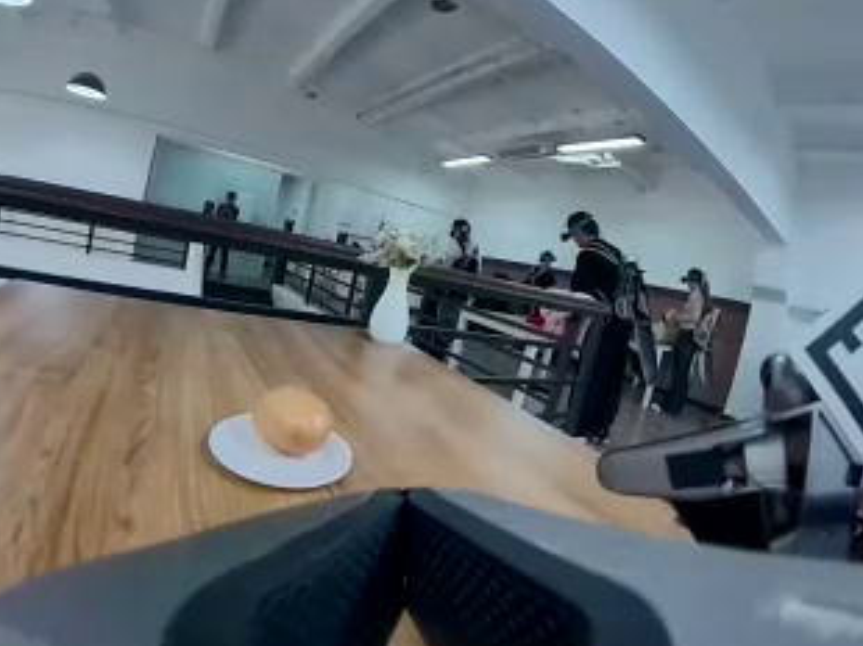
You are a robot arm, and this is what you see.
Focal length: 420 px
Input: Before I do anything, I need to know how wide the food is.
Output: approximately 79 mm
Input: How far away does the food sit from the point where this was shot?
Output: approximately 407 mm
